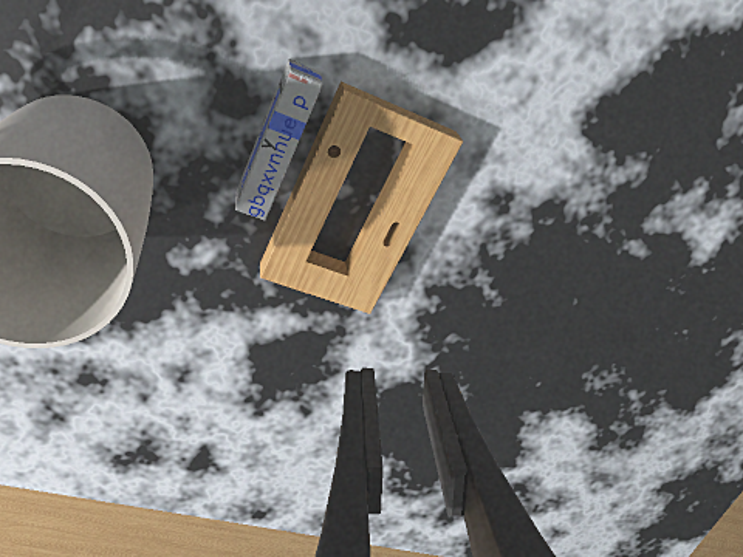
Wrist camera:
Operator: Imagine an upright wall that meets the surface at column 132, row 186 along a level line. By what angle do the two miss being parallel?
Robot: about 1°
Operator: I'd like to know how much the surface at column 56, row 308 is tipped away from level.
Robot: about 89°
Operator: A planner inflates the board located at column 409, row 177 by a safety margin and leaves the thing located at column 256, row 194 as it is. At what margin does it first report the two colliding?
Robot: about 1.3 centimetres
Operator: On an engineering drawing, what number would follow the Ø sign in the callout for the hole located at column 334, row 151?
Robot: about 0.7 centimetres
